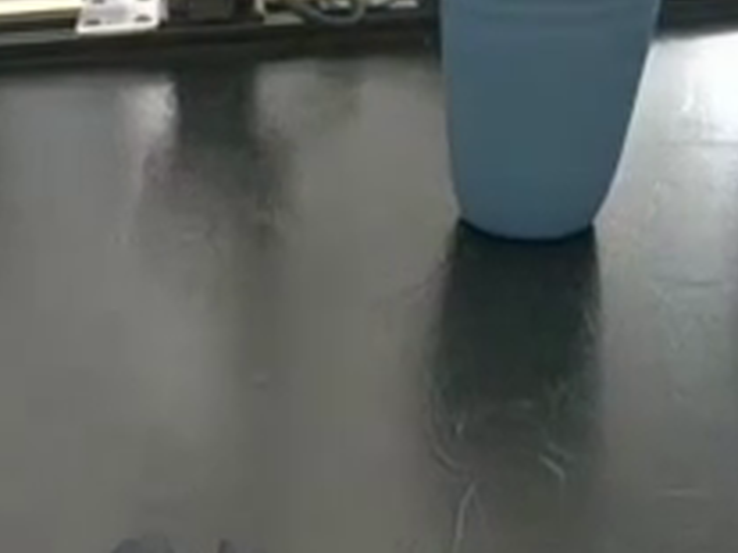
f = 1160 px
### distance camera the point at (600, 244)
1) 50.1 centimeters
2) 89.4 centimeters
1)

### Tell me by how much the point at (661, 44) is farther from the camera than the point at (94, 508).
1) 18.0 centimeters
2) 39.0 centimeters
2)

### Find the depth of the point at (582, 169).
1) 49.0 centimeters
2) 102.1 centimeters
1)

### What's the as-the-crow-flies distance from the point at (493, 119) to the point at (529, 165)?
1) 2.4 centimeters
2) 4.4 centimeters
1)

### Say the depth of the point at (493, 119).
1) 79.4 centimeters
2) 47.7 centimeters
2)

### Tell me if the point at (529, 165) is farther away than the point at (661, 404).
1) Yes
2) No
1)

